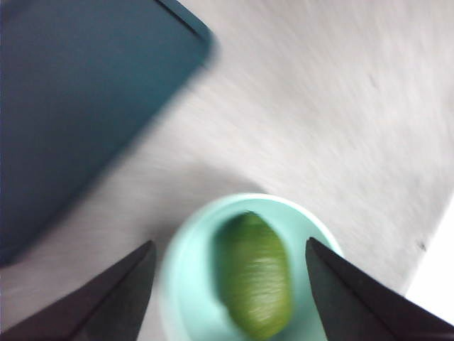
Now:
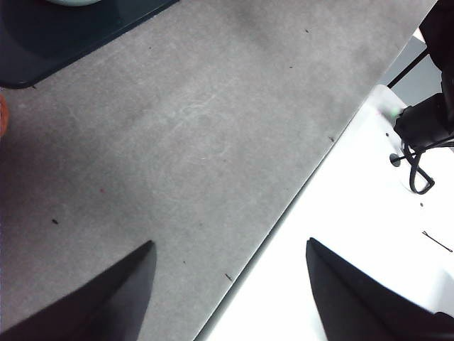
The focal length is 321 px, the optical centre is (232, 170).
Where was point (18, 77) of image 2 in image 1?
[5, 253]
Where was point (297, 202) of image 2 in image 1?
out of view
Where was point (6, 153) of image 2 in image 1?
out of view
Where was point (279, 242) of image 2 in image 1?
out of view
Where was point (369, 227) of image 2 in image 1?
out of view
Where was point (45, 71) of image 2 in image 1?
[35, 236]
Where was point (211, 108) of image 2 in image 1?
hidden
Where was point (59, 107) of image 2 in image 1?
[54, 281]
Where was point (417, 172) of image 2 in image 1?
out of view
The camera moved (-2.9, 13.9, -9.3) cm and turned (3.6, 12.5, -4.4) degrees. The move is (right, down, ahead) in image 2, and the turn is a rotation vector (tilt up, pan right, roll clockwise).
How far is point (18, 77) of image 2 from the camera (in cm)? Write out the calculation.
Match in image 1: (5, 253)
Lens distortion: small
With the camera's turn undone = (5, 253) rotated by (-3.6, -12.5, 4.4) degrees = (-137, 271)
Parallax in y = 271 - 77 = 194 px
Pixels from centre = 271 - 170 = 101 px
Depth = (focal length · move down - pixels from centre · move ahead) / parallax = (321 · 13.9 - 101 · (-9.3)) / 194 = (4461.9 - (-939.3)) / 194 = 5401.2 / 194 = 27.8 cm
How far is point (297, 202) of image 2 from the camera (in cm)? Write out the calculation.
Match in image 1: out of view, so can't triangulate
Depth by eye ≈ 36.4 cm
